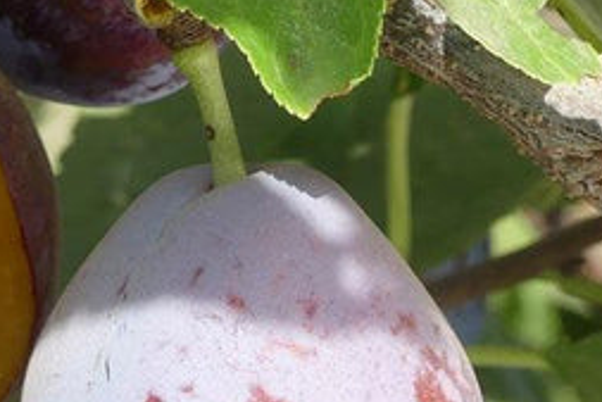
- How long is the leaf stem at <398, 165>, measured along its longest visible side?
(A) 0.040 m (B) 0.079 m (C) 0.020 m
- C
- depth from camera for the leaf stem at <398, 165>
(A) 0.215 m (B) 0.352 m
- B
